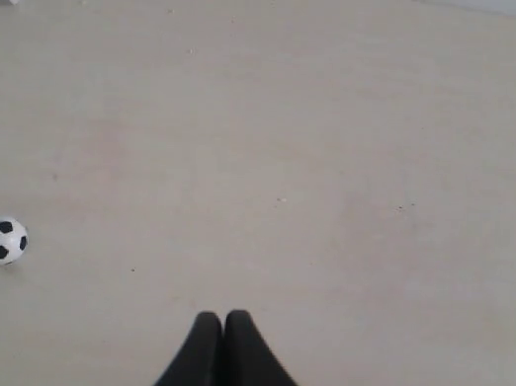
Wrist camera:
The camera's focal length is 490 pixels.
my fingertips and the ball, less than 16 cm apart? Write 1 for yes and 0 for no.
0
